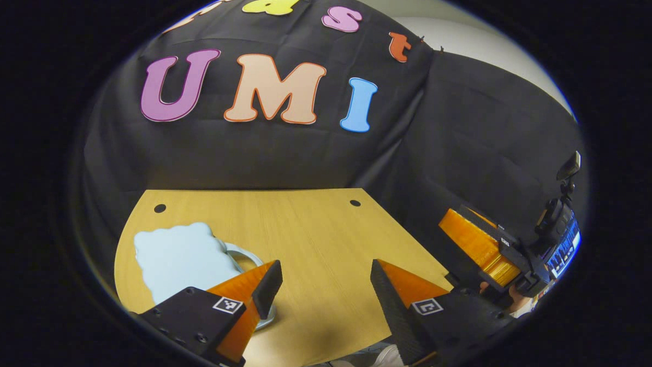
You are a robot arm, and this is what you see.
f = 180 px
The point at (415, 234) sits 99.5 centimetres from the camera.
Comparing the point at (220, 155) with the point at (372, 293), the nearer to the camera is the point at (372, 293).
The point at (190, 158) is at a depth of 51.9 centimetres.
